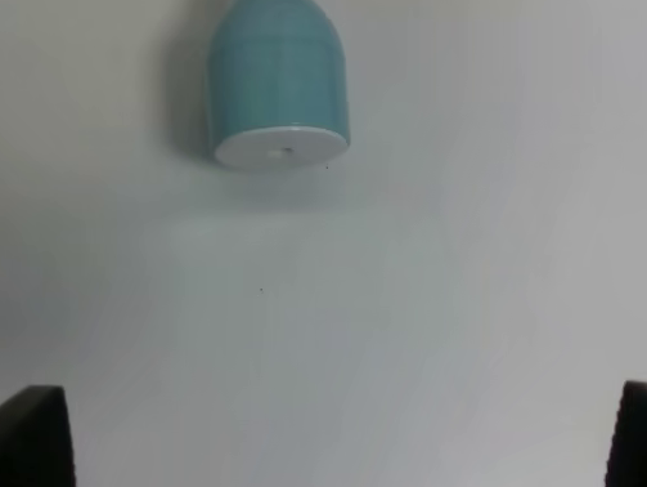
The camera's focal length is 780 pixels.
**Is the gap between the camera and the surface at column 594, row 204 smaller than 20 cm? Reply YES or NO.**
NO

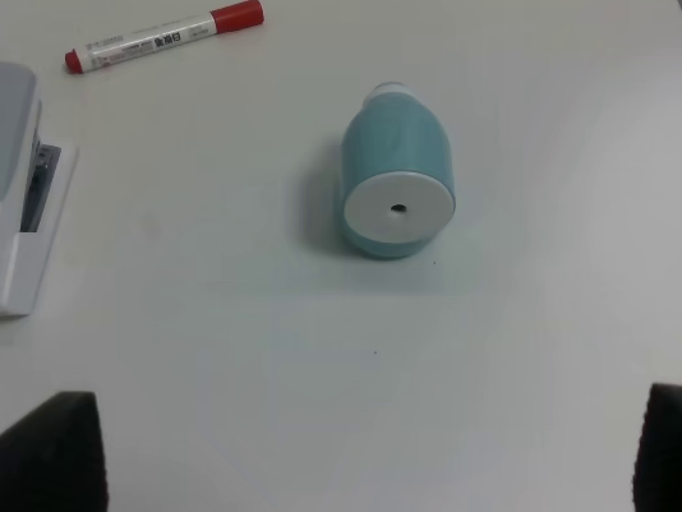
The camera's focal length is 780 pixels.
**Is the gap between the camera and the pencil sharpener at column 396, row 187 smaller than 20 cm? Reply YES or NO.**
NO

